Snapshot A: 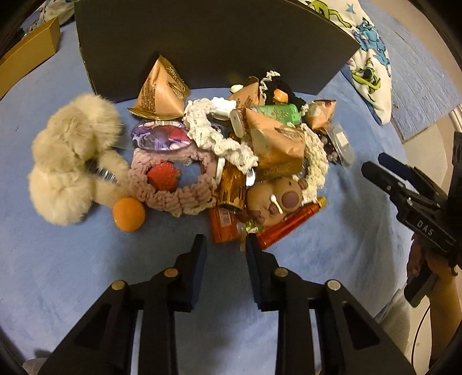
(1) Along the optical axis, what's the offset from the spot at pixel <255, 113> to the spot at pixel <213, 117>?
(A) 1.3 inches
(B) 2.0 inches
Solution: A
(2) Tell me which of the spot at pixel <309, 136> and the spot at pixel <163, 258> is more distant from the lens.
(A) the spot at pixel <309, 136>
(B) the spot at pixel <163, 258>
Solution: A
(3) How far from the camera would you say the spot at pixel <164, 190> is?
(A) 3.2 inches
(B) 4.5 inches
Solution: B
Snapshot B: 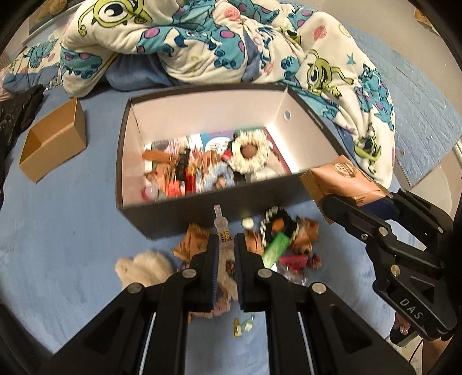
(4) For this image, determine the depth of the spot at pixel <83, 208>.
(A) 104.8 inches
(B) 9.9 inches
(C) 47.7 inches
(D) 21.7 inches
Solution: B
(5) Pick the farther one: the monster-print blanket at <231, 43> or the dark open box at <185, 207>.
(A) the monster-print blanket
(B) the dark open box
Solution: A
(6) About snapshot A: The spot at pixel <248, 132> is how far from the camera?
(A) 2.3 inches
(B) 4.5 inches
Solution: B
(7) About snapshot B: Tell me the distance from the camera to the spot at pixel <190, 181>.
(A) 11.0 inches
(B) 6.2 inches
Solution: A
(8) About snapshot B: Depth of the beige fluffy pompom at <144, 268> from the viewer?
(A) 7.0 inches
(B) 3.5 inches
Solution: A
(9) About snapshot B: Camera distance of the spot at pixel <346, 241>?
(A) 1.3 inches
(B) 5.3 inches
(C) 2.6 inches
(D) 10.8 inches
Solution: D
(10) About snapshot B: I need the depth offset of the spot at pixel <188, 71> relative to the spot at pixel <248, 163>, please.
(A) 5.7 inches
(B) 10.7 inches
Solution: A
